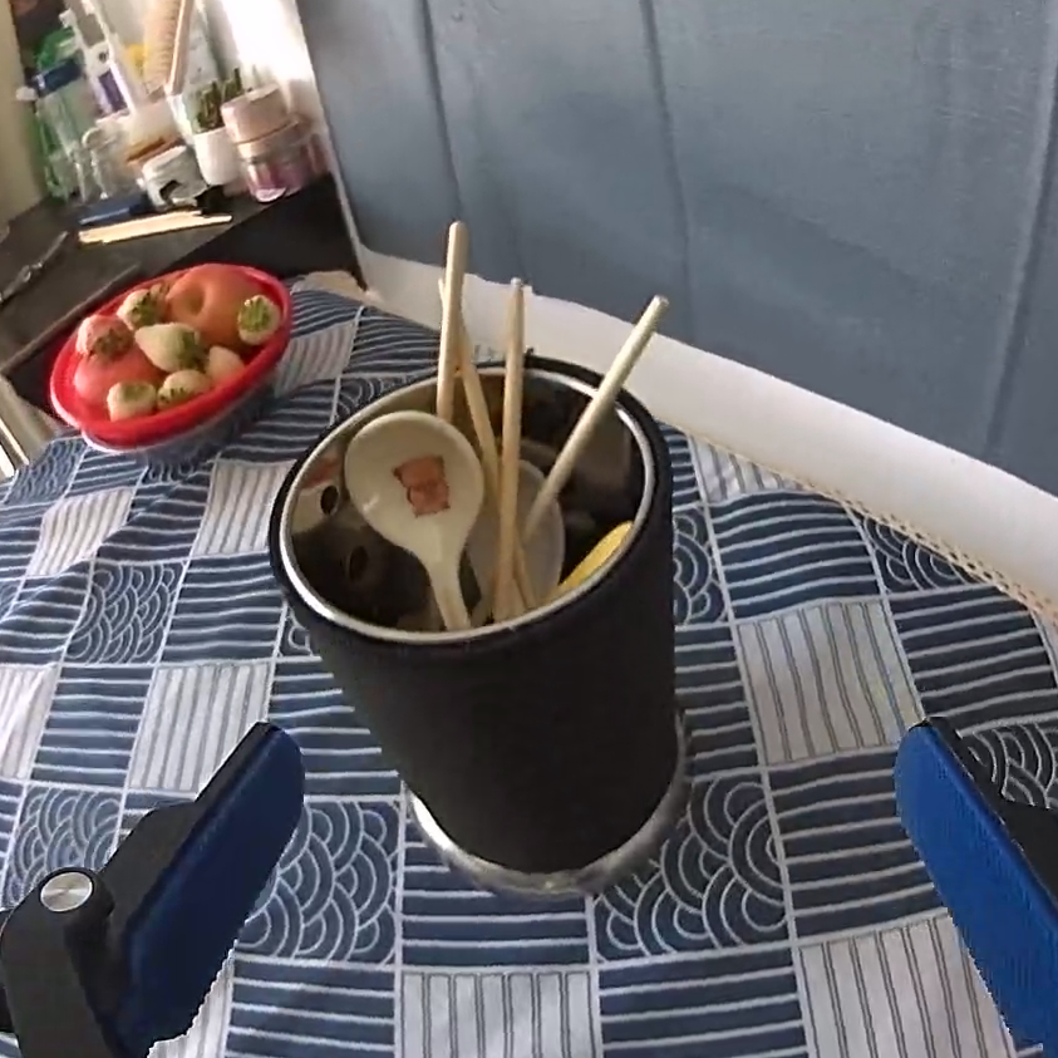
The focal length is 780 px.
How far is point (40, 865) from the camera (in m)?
0.279
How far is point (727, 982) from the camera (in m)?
0.237
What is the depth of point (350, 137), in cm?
58.8
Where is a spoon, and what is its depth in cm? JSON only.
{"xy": [413, 472], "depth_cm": 23.1}
